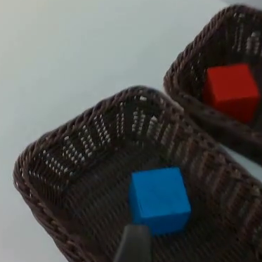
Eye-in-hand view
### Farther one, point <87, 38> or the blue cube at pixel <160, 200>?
point <87, 38>

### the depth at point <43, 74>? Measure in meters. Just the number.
0.589

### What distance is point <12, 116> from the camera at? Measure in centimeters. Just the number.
54.4

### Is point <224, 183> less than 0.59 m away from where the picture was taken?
Yes.

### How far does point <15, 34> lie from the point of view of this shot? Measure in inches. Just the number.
24.9

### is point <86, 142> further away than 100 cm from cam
No.

